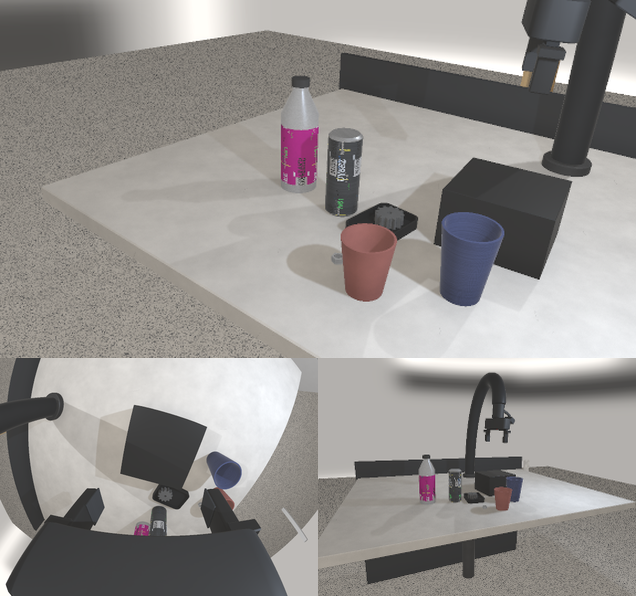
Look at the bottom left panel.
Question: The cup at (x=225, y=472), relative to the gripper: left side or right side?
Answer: right

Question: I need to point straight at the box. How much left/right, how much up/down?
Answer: right 0.3 in, up 0.5 in

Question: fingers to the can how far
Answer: 10.8 in

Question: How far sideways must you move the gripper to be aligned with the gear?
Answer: right 0.9 in

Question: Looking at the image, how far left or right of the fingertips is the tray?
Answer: right 2.3 in

